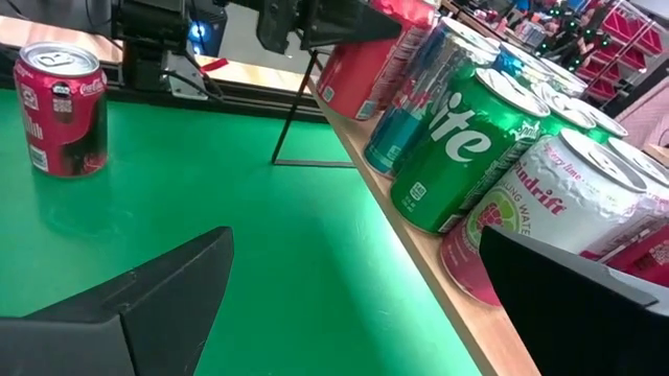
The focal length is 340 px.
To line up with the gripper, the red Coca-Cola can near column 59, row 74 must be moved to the right in this image.
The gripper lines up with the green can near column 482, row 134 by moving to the right.
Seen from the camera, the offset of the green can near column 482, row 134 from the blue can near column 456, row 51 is 0.3 centimetres to the right, 6.6 centimetres down and 3.6 centimetres back.
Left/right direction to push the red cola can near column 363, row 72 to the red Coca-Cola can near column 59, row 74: left.
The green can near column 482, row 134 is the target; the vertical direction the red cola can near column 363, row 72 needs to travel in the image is down.
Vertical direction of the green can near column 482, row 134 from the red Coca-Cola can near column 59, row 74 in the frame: down
